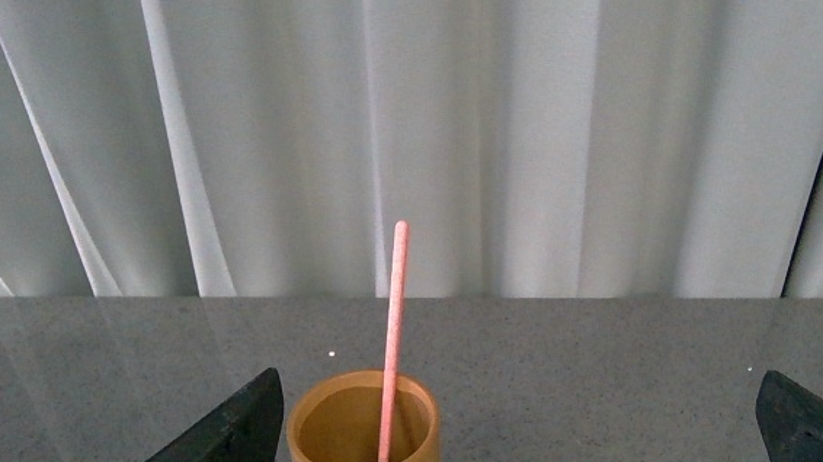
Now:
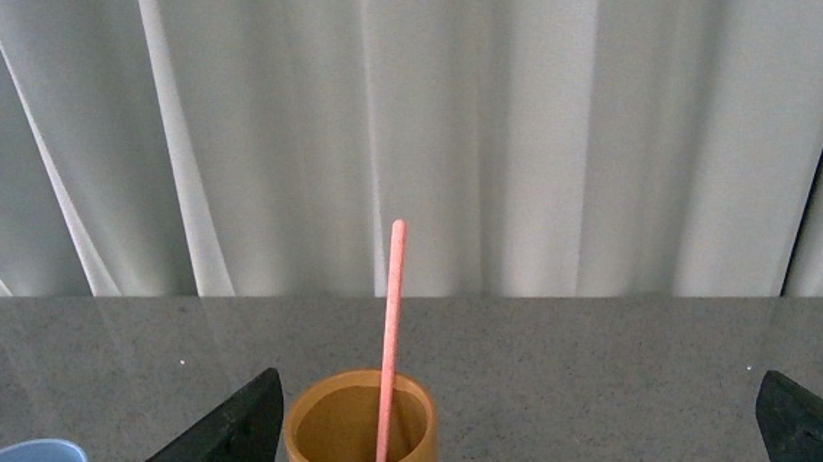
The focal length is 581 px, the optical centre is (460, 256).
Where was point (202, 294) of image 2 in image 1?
[203, 294]
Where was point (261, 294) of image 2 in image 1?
[262, 294]
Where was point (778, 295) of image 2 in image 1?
[779, 296]
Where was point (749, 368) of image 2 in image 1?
[750, 369]
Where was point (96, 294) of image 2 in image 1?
[98, 294]
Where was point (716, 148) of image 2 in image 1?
[717, 150]
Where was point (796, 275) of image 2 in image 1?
[796, 276]
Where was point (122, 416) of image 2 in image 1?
[124, 416]
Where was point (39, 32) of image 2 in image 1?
[42, 32]
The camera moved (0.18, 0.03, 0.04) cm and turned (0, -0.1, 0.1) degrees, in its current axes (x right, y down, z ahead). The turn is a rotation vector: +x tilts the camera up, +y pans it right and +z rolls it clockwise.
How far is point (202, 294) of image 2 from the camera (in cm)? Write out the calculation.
Same point in image 1: (203, 294)
Lens distortion: small
Corrected for the turn = (203, 294) rotated by (0, 0.1, -0.1) degrees = (204, 294)
Disparity in x = 204 − 202 = 2 px, too small to triangulate
Depth by eye ≈ 64.4 cm
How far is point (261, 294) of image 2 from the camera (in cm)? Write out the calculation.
Same point in image 1: (262, 294)
Lens distortion: small
Corrected for the turn = (262, 294) rotated by (0, 0.1, -0.1) degrees = (263, 294)
Disparity in x = 263 − 261 = 2 px, too small to triangulate
Depth by eye ≈ 64.7 cm
